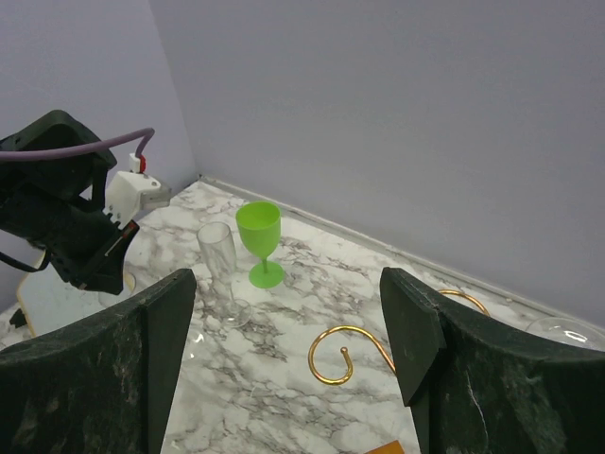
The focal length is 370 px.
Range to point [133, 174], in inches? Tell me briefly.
The camera is separated from point [133, 174] by 17.1in.
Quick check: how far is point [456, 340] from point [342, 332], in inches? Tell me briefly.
The direct distance between point [456, 340] and point [342, 332] works out to 24.5in.
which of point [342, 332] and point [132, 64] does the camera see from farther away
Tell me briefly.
Between point [342, 332] and point [132, 64], the object deeper in the scene is point [132, 64].
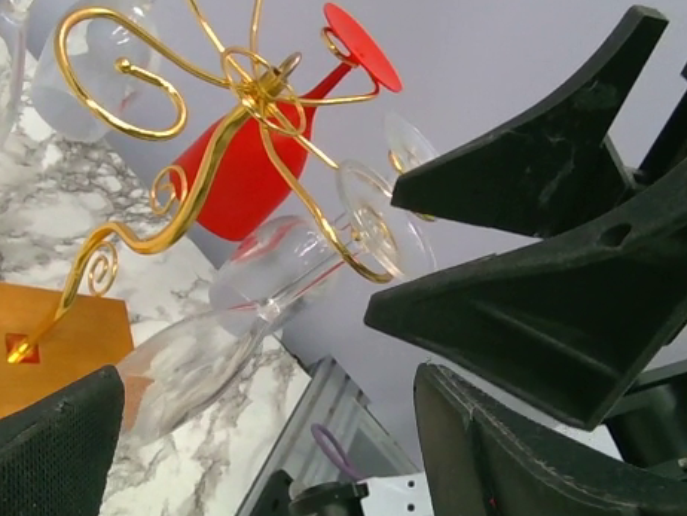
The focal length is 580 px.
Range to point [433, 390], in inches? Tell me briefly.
The camera is separated from point [433, 390] by 5.2in.
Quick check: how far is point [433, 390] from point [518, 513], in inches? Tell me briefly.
The direct distance between point [433, 390] and point [518, 513] works out to 1.9in.
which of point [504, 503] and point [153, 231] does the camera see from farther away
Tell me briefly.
Between point [504, 503] and point [153, 231], the object deeper in the scene is point [153, 231].
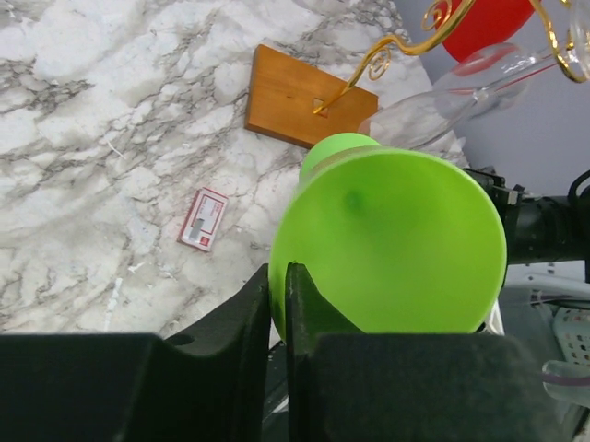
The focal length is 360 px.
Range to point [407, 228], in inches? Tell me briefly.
The camera is separated from point [407, 228] by 6.9in.
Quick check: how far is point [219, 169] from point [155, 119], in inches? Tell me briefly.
The direct distance between point [219, 169] and point [155, 119] works out to 3.8in.
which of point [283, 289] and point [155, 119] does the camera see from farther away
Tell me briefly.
Between point [283, 289] and point [155, 119], the object deeper in the scene is point [155, 119].
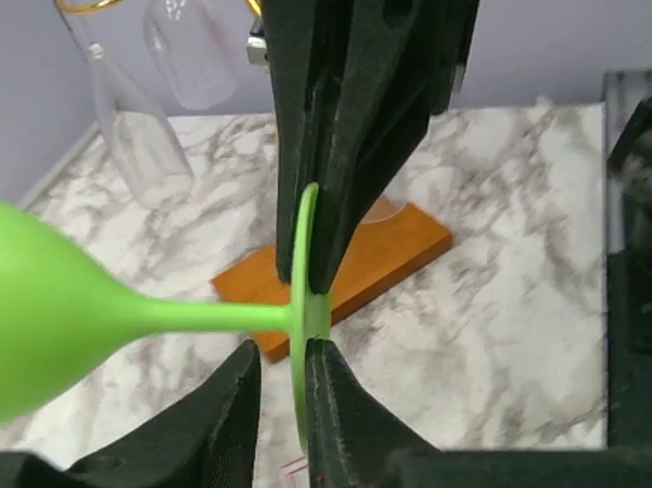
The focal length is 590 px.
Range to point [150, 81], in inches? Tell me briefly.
The camera is separated from point [150, 81] by 36.7in.
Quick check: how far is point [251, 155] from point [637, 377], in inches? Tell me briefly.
The direct distance between point [251, 155] and point [637, 377] works out to 20.3in.
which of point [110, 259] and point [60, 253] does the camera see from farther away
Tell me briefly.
Between point [110, 259] and point [60, 253], the object deeper in the scene is point [110, 259].
